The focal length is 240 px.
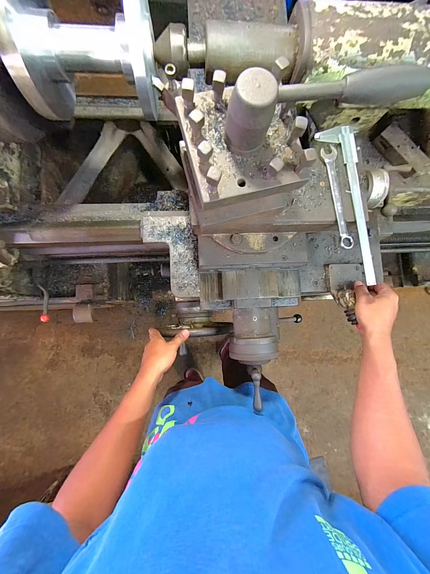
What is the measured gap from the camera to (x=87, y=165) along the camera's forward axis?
2.125ft

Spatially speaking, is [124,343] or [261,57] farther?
[124,343]

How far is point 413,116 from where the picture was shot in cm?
52.0

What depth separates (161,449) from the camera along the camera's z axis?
13.61 inches

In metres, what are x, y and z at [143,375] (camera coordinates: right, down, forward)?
(-0.139, 0.172, 0.461)

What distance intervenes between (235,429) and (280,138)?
1.413 ft

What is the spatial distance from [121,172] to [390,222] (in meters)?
0.78

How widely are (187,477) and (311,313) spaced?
1312mm

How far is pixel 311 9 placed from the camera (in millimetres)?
318

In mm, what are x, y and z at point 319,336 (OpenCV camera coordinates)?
(638, 300, 1450)

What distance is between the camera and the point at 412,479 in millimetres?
337

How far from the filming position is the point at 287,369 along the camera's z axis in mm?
1419

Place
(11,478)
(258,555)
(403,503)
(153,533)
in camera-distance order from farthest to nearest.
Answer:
(11,478) > (403,503) > (153,533) > (258,555)

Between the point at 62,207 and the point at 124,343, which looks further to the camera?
the point at 124,343

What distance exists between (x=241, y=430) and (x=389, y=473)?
22.0 cm

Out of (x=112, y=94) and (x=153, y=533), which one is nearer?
(x=153, y=533)

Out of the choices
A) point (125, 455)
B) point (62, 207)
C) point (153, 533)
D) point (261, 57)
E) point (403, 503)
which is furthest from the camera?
point (62, 207)

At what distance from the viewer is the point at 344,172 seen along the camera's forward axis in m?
0.42

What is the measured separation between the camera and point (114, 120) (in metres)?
0.62

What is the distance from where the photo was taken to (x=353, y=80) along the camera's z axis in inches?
8.78

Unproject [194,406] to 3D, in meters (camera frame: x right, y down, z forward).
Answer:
(-0.048, 0.278, 0.554)

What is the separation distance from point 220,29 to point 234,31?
0.066 feet

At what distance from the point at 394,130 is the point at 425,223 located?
0.903 feet
